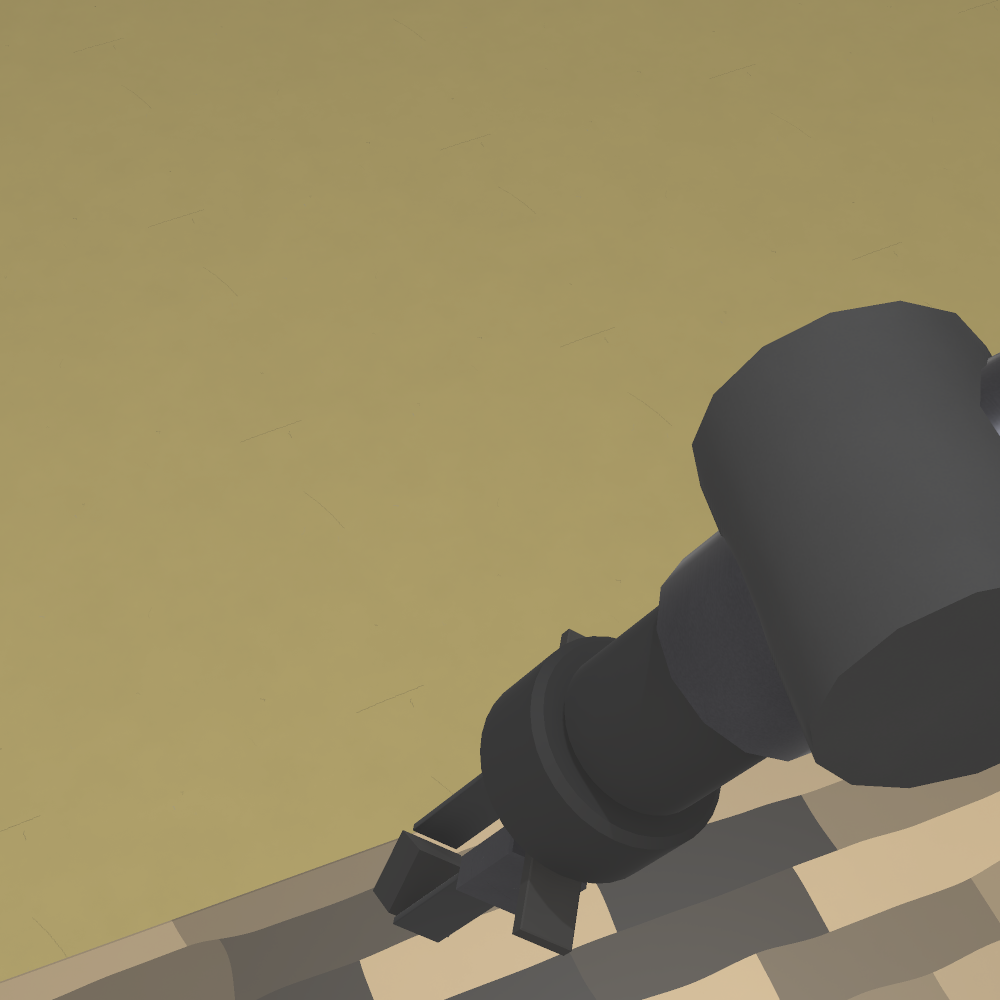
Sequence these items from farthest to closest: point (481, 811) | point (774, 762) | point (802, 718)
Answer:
point (774, 762)
point (481, 811)
point (802, 718)

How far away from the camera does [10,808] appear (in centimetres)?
174.8

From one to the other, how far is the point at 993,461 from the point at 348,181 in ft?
6.394

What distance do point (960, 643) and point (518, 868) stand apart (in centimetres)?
21.2

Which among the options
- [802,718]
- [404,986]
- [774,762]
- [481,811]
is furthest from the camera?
[774,762]

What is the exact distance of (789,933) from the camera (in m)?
0.890

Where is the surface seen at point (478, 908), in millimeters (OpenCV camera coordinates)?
(-8, 149, 662)

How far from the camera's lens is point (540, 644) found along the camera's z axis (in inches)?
73.62

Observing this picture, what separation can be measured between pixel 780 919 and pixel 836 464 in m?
0.478

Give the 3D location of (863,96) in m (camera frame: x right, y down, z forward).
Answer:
(0.492, -0.546, 2.452)

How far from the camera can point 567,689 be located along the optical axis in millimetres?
589

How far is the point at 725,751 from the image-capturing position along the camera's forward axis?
544 mm

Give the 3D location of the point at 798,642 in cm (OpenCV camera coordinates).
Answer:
(7.7, 3.7, 46.9)

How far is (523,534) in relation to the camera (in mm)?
1964

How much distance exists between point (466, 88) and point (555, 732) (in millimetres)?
1991

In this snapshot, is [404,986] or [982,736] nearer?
[982,736]

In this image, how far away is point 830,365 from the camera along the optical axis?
0.489m

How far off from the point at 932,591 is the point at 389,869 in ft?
1.064

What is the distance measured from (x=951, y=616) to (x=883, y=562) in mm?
22

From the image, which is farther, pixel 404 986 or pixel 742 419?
pixel 404 986

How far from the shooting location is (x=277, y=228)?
2285mm

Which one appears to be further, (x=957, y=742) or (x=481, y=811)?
(x=481, y=811)

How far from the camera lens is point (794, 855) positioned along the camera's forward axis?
3.009ft
